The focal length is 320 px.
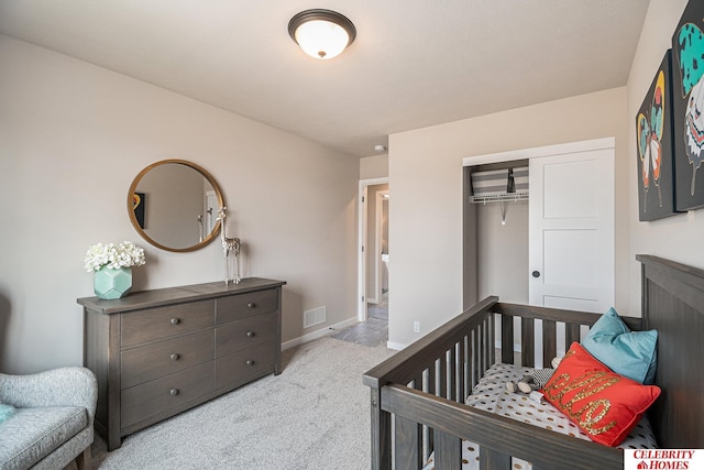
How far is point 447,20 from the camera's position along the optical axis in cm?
171

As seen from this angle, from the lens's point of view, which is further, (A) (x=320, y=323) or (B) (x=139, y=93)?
(A) (x=320, y=323)

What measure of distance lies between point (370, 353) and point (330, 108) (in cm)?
250

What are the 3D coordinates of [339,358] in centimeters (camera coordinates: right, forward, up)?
(-13, 329, -126)

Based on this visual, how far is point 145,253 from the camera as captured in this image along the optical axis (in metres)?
2.47

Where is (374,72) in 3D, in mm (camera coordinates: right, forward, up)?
(158, 2248, 1142)

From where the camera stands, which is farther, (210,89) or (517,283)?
(517,283)

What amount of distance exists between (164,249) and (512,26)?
9.26 feet

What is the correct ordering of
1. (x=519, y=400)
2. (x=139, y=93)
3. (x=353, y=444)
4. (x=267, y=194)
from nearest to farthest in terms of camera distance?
(x=519, y=400)
(x=353, y=444)
(x=139, y=93)
(x=267, y=194)

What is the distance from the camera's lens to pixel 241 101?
110 inches

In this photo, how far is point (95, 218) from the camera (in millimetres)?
2209

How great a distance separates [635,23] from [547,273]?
72.8 inches

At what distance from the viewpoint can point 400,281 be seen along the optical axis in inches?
141

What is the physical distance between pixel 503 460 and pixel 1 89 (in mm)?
3001

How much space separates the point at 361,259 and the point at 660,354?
140 inches

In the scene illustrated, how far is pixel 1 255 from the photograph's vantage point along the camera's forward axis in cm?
186

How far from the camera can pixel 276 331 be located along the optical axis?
2.86 meters

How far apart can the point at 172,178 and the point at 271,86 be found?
111 centimetres

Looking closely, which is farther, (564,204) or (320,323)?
(320,323)

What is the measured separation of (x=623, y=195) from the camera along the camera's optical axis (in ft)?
8.11

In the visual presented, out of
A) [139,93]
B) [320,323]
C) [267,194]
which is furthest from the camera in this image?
[320,323]

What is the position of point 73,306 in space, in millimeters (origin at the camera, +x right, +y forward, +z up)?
(-1848, 2123, -474)

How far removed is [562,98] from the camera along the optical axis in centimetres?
270
